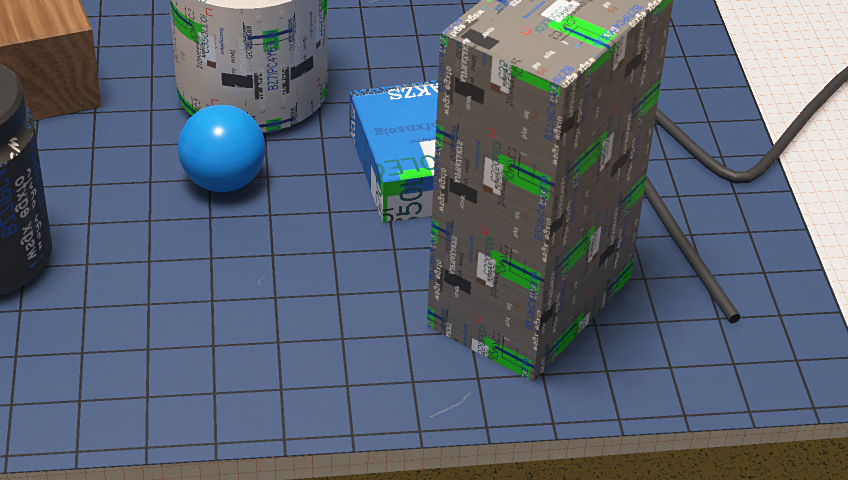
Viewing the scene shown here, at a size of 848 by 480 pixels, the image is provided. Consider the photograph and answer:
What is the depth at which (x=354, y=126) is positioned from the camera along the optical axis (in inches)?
34.79

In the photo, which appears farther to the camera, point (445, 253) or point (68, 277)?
point (68, 277)

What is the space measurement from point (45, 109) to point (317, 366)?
0.227 m

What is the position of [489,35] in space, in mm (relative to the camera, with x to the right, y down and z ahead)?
(26, -81, 685)

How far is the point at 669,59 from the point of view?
0.957 m

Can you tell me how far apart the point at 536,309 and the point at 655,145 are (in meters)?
0.190

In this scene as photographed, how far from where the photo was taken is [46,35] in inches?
34.16

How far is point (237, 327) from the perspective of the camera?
2.599 feet

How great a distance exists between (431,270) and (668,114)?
0.211 meters

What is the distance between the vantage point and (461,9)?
987mm

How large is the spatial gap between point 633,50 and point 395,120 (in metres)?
0.189

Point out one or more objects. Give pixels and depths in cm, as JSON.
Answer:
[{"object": "box", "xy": [540, 169], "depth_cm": 69.5}]

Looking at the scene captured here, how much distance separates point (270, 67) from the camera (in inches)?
33.98

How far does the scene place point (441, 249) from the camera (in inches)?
29.90

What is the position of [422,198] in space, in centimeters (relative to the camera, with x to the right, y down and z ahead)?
(-0.1, -2.0, 84.3)

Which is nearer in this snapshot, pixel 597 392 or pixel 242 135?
pixel 597 392

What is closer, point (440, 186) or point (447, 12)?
point (440, 186)

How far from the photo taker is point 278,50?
0.858 meters
